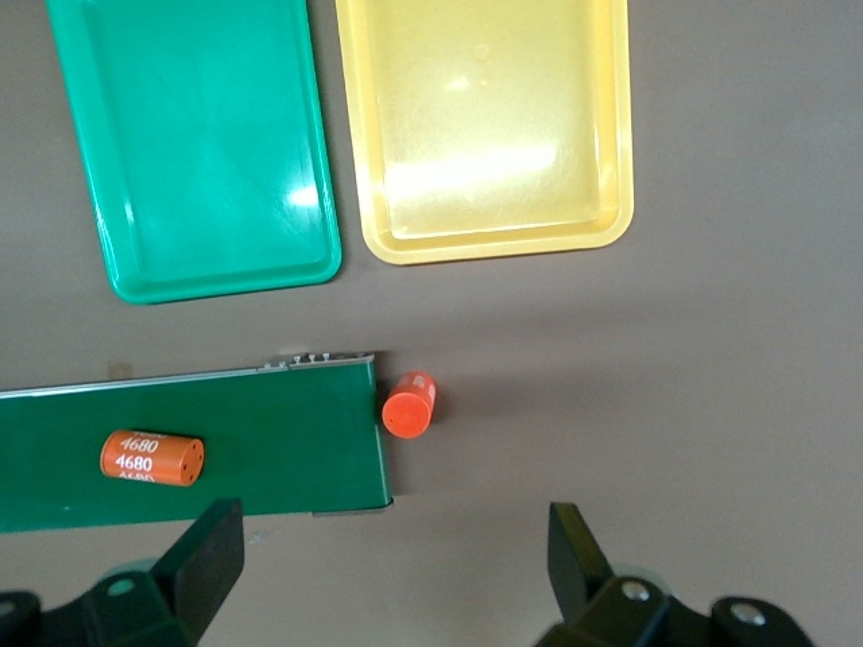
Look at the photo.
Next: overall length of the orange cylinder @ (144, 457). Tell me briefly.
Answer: Roughly 0.097 m at its longest.
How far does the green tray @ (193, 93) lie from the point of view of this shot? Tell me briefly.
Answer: Depth: 0.533 m.
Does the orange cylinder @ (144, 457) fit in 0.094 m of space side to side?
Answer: Yep
